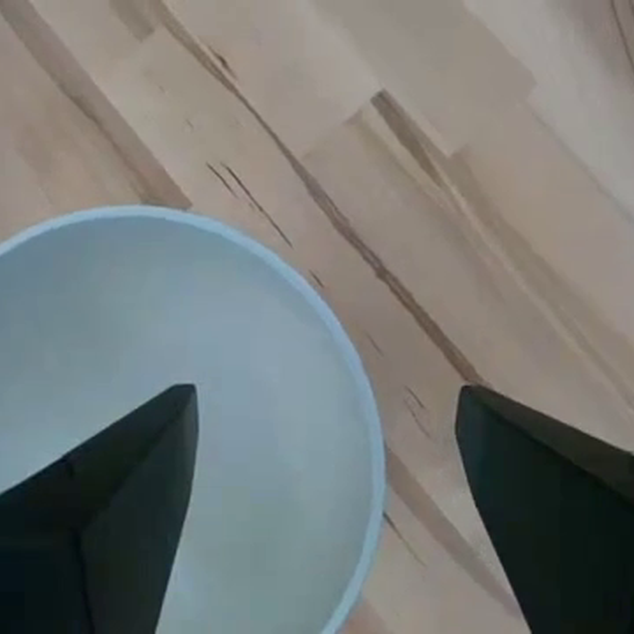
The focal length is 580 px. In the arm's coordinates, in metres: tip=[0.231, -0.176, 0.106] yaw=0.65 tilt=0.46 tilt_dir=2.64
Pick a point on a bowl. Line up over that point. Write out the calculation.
Bowl: pixel (64, 319)
Spot straight below the gripper: (364, 384)
Offset right in the image ≈ -0.102 m
Offset up in the image ≈ 0.024 m
Image right, in the arm's axes = (cos(yaw), sin(yaw)) = (cos(0.65), sin(0.65)) = (0.796, 0.605)
Image up, in the arm's axes = (-sin(yaw), cos(yaw)) = (-0.605, 0.796)
Move = offset right × image right + offset up × image up = -0.102 × (0.796, 0.605) + 0.024 × (-0.605, 0.796) = (-0.096, -0.043) m
Target = tip + move = (0.231, -0.176) + (-0.096, -0.043) = (0.135, -0.219) m
Distance to move = √((-0.096)² + (-0.043)²) = 0.105 m
Already lined up (within 0.02 m)? 0.105 ≥ 0.02, so no
